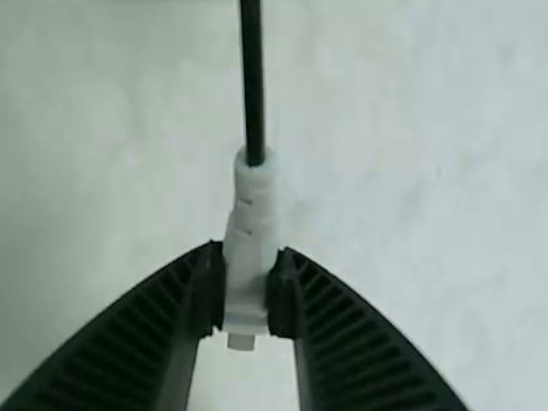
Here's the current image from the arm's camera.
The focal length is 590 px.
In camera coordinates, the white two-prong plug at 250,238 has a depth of 12.8 centimeters.
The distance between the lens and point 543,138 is 22.1 centimeters.
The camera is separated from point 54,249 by 22.7 centimeters.
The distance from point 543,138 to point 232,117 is 11.7 centimeters.
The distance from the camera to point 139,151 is 21.9 centimeters.
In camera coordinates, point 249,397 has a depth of 24.2 centimeters.
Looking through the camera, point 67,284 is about 23.0 centimeters away.
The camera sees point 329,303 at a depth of 11.5 centimeters.
